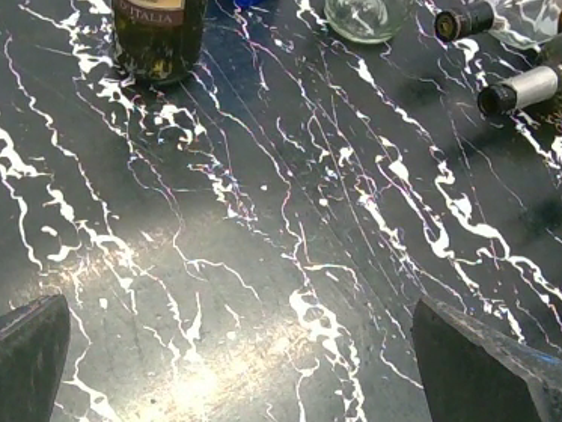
viewer distance to the spot at pixel <113, 371> ... 0.375m
the spot at pixel <293, 15> depth ... 0.582m
distance from camera to the spot at pixel <344, 17> ... 0.555m
